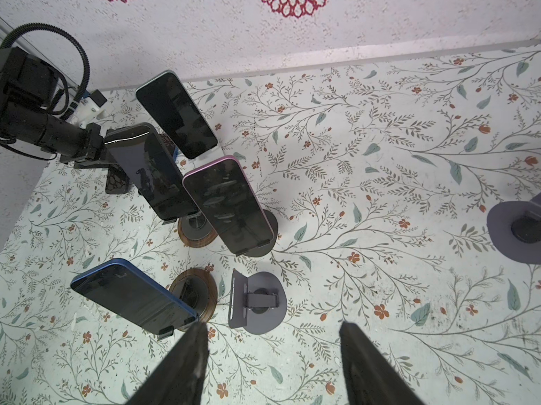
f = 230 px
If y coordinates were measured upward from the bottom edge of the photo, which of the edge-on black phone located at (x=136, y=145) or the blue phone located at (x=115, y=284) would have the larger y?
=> the edge-on black phone
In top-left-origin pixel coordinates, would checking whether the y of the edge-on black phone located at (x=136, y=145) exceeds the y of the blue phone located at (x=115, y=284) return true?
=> no
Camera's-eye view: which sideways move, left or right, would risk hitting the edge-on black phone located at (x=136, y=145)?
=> left
